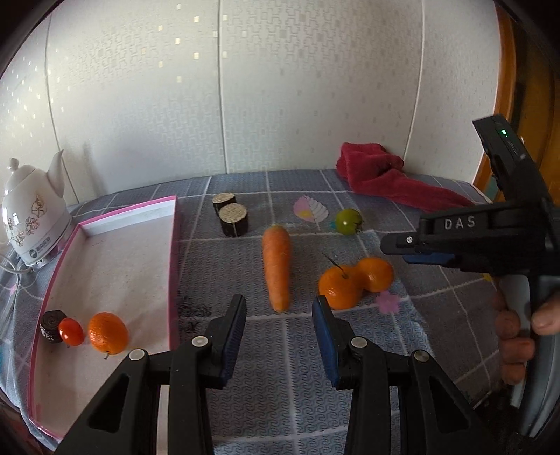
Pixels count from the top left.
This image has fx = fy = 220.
In standard image coordinates, is the x value of the red towel @ <372, 171> greater than half the image width?
yes
Suppose a robot must pull the pink-rimmed tray @ <117, 263>, not push it, so it lines up with the image centre. Which side of the pink-rimmed tray @ <117, 263> should the gripper hold, right or left?
right
